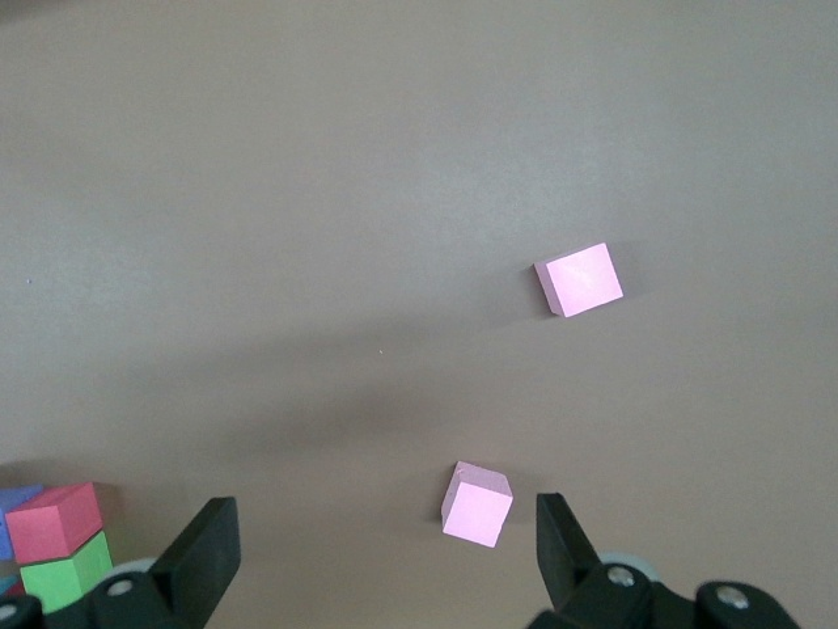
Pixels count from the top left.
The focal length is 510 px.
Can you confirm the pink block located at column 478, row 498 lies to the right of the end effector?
yes

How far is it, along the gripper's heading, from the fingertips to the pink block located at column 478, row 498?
35.6 centimeters along the approach axis.

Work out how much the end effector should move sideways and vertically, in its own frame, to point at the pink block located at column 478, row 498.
It's 7.5 centimeters to the right and 17.7 centimeters down in the gripper's frame.

